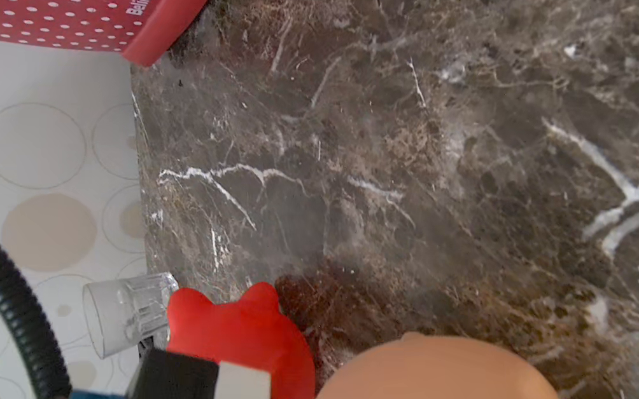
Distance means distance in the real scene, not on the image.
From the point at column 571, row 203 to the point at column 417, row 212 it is 84 millimeters.
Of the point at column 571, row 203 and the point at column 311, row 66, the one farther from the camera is the point at column 311, row 66.
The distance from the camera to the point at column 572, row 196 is 163 millimeters.
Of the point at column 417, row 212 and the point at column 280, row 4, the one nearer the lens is the point at column 417, row 212.
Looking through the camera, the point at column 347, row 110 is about 267 millimeters away.
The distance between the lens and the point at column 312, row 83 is 293 millimeters.
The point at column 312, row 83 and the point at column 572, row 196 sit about 183 millimeters from each other.
